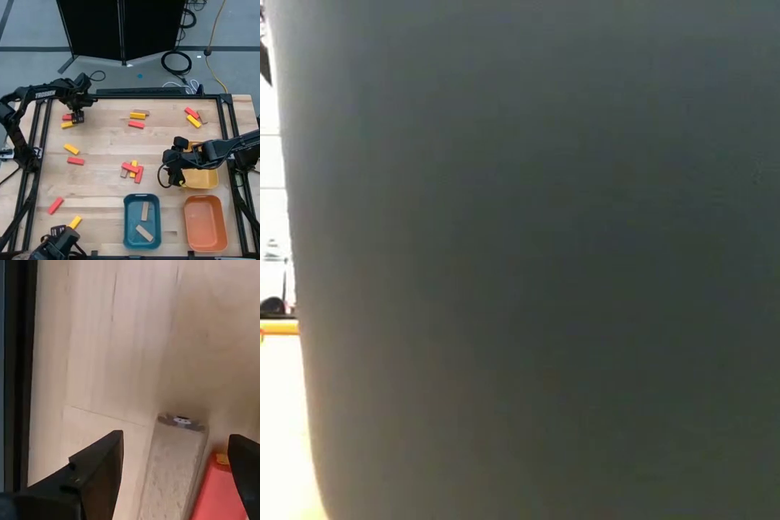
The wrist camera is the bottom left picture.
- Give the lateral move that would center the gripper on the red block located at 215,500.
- I'd say 1.7 cm to the right.
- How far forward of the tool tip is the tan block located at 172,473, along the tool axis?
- Around 0.8 cm forward.
